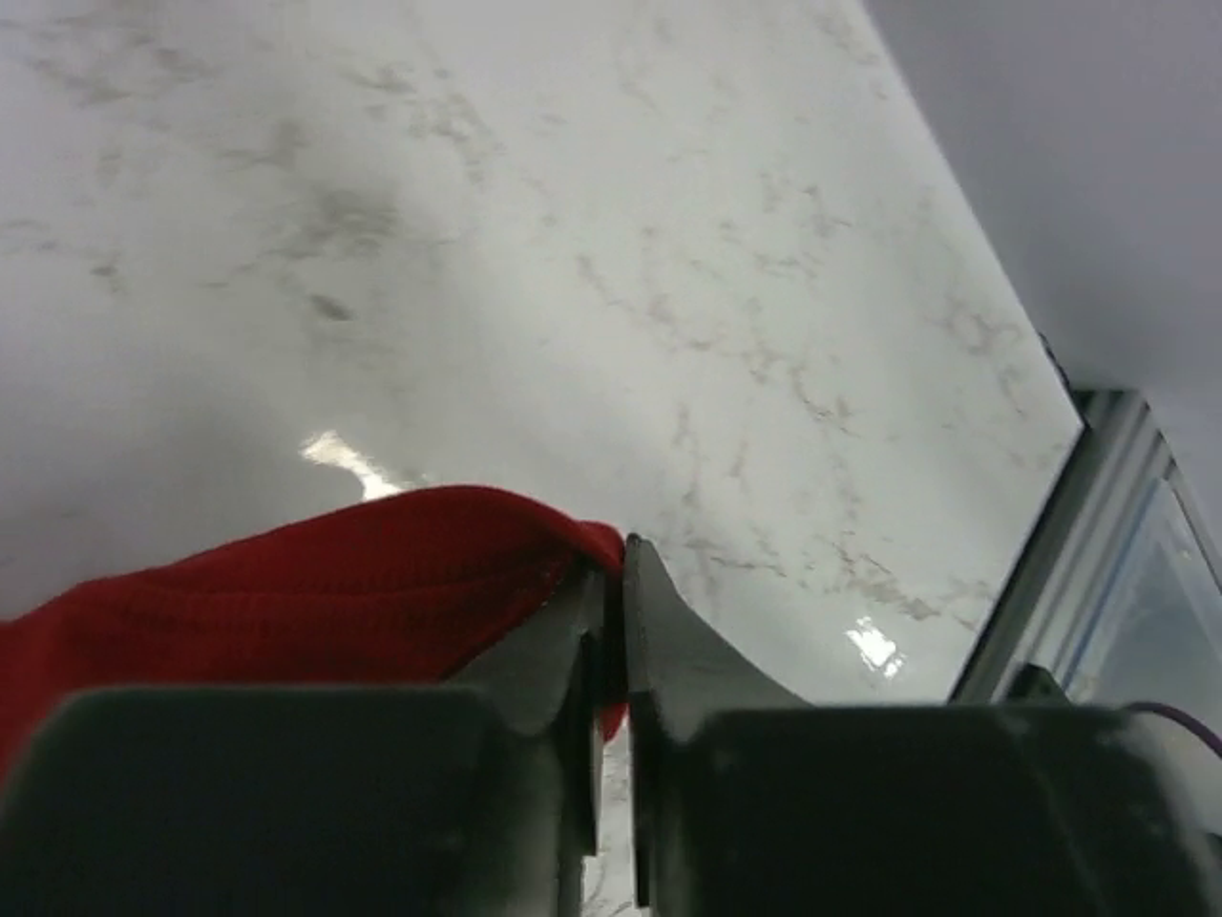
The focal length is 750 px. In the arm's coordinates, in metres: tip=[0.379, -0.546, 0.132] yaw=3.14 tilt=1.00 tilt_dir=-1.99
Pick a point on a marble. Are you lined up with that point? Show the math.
Marble: at (642, 266)
Going straight down, the gripper lands at: (436, 519)
Offset right in the image ≈ 0.080 m
Offset up in the image ≈ 0.092 m
Image right, in the arm's axes = (cos(yaw), sin(yaw)) = (cos(3.14), sin(3.14)) = (-1.000, 0.002)
Image up, in the arm's axes = (-sin(yaw), cos(yaw)) = (-0.002, -1.000)
Move = offset right × image right + offset up × image up = 0.080 × (-1.000, 0.002) + 0.092 × (-0.002, -1.000) = (-0.080, -0.092) m
Goal = tip + move = (0.379, -0.546) + (-0.080, -0.092) = (0.299, -0.638) m
Length of the move = √((-0.080)² + (-0.092)²) = 0.122 m
Lined up (within 0.02 m)? 0.122 ≥ 0.02, so no
